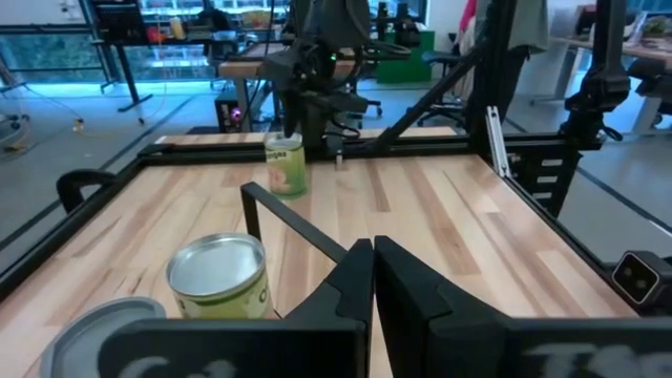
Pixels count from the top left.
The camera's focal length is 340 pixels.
Q: What depth does the camera see the spot at pixel (x=515, y=203) at? Answer in centimetres.
A: 57.8 cm.
Q: Determine whether the spot at pixel (x=333, y=217) or the spot at pixel (x=573, y=46) is closer to the camera.
A: The spot at pixel (x=333, y=217).
Q: What's the straight distance from the spot at pixel (x=17, y=104) over to the spot at pixel (x=573, y=46)? Answer in centimetres.
A: 678.4 cm.
Q: Along the viewing direction, how far away is the spot at pixel (x=90, y=280)? Answer in centimetres.
A: 42.6 cm.
Q: Now determine: the spot at pixel (x=497, y=60) or the spot at pixel (x=17, y=104), which is farther from the camera?
A: The spot at pixel (x=17, y=104).
Q: distance camera the spot at pixel (x=391, y=313)
Answer in centimetres.
A: 8.3 cm.
